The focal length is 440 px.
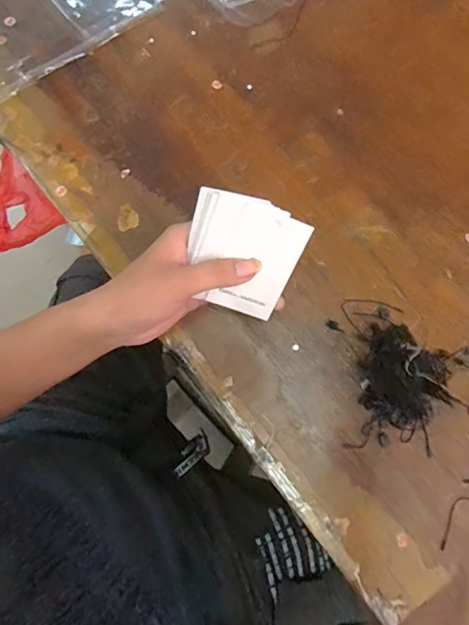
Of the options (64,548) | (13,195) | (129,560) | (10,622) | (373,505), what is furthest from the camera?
(13,195)

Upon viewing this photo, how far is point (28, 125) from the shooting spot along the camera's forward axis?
0.411 meters

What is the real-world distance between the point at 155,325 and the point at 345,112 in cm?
28.1

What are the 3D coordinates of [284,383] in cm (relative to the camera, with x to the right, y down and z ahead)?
(4.3, 5.7, 38.7)

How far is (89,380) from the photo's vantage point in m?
0.547

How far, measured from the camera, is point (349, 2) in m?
0.430

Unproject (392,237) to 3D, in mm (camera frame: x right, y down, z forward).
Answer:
(148, -72, 403)

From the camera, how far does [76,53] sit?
42.0 cm

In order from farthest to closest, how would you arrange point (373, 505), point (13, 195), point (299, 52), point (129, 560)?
1. point (13, 195)
2. point (299, 52)
3. point (373, 505)
4. point (129, 560)

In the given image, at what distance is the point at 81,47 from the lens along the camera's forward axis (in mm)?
420

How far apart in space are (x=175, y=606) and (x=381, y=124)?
443 mm

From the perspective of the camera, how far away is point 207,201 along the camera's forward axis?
0.960 feet

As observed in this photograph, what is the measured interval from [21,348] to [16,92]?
25.8 centimetres

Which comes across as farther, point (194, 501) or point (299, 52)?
point (194, 501)

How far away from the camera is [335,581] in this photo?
536mm

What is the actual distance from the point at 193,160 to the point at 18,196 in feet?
1.407

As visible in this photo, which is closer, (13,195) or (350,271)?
(350,271)

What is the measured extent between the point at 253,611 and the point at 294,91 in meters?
0.533

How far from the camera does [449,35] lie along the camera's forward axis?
1.388ft

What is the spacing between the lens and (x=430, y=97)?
418 millimetres

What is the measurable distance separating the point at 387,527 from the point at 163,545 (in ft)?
0.599

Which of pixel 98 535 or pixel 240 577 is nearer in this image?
pixel 98 535

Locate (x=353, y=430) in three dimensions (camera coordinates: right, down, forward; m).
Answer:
(0.100, 0.096, 0.385)
